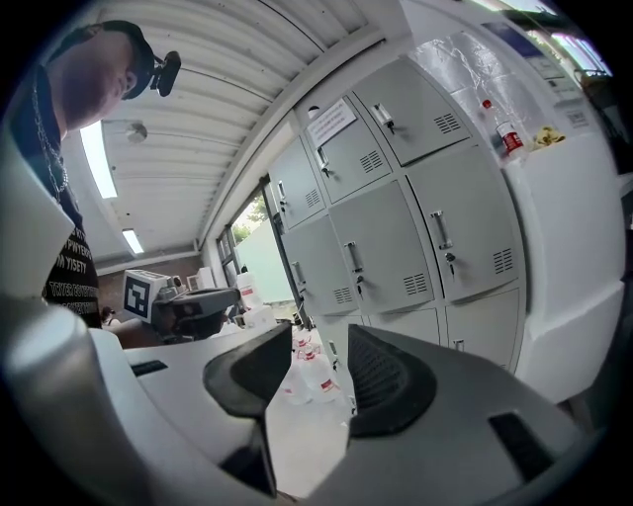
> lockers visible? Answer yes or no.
Yes
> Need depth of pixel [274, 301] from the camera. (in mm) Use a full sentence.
The distance from the camera to pixel [274, 301] comes out to 2423 mm.
